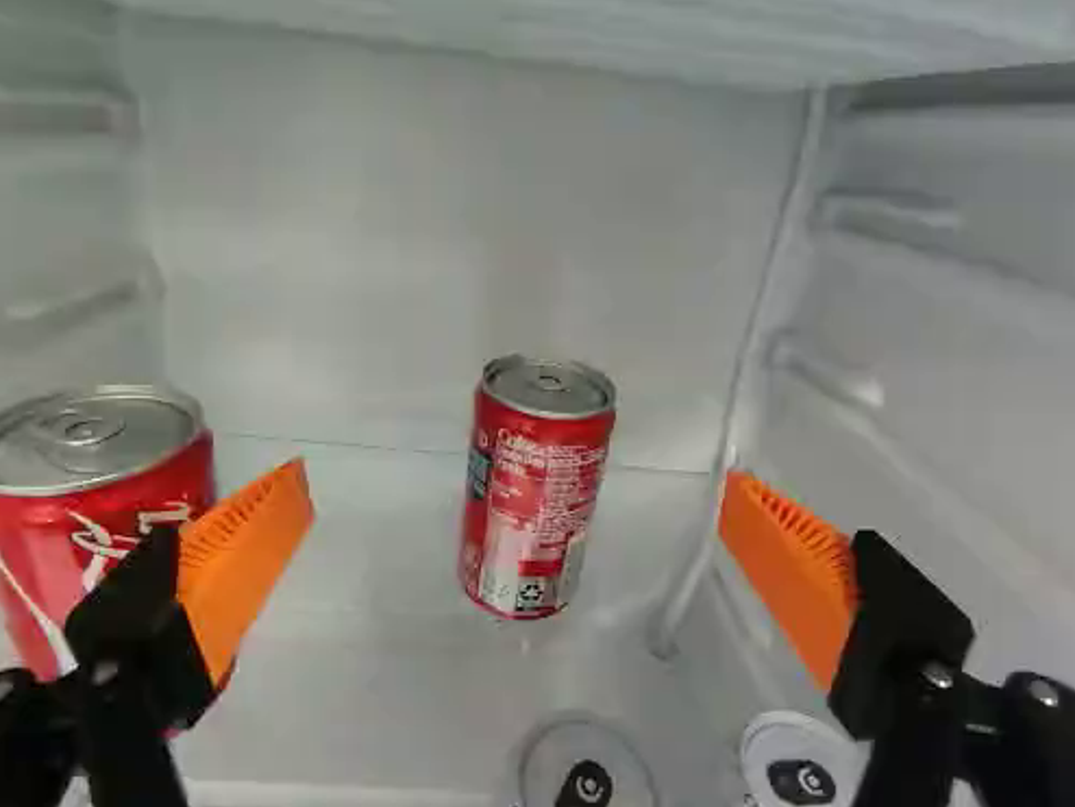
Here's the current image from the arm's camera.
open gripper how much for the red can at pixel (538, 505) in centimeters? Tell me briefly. Roughly 5.3 centimeters.
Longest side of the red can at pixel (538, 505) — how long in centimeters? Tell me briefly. About 10.9 centimeters, I think.
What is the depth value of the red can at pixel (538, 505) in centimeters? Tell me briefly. About 19.8 centimeters.
